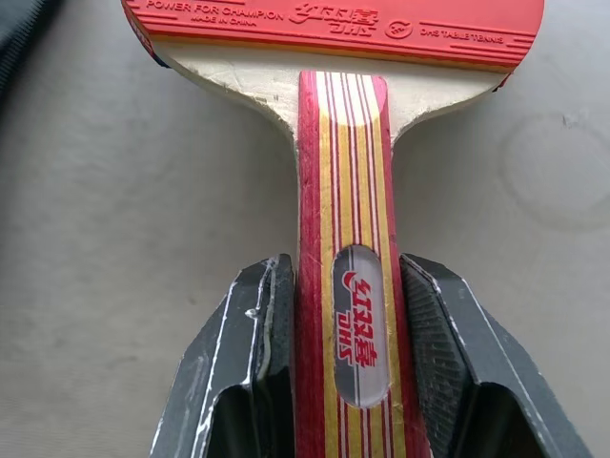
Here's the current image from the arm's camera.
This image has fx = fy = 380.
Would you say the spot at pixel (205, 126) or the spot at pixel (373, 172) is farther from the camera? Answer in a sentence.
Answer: The farther one is the spot at pixel (205, 126).
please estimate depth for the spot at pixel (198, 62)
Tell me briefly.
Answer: Maybe 10.2 cm.
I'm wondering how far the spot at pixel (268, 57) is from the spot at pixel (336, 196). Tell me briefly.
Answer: Around 4.7 cm.
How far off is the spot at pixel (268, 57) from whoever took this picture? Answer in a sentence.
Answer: I'd say 10.5 cm.
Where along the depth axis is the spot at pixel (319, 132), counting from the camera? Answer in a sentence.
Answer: The depth is 9.3 cm.
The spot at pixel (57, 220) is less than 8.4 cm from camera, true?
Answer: no
